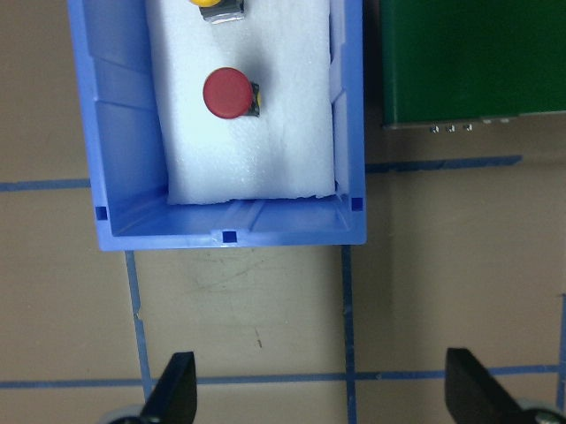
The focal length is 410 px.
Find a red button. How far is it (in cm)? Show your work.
Location: (226, 92)
Edges: (228, 67), (228, 117)
Size in pixels = 117 - 67 = 50 px
True size ≈ 3.7 cm
Distance from the camera = focal length * true size / size in pixels = 410 * 3.7 / 50 = 30.3 cm
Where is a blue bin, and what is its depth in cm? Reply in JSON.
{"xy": [134, 216], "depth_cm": 34.7}
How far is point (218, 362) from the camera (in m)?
0.481
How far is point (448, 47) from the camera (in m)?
0.336
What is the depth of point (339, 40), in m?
0.308
